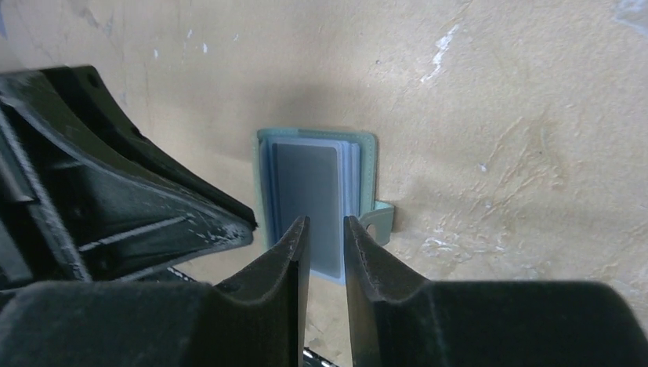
depth at the spot at (245, 239) = 18.1 cm
depth at the spot at (574, 101) = 14.2 cm
depth at the spot at (282, 113) = 23.8 cm
depth at the spot at (248, 291) = 7.0 cm
depth at the spot at (276, 80) = 23.5 cm
depth at the spot at (490, 140) = 16.4 cm
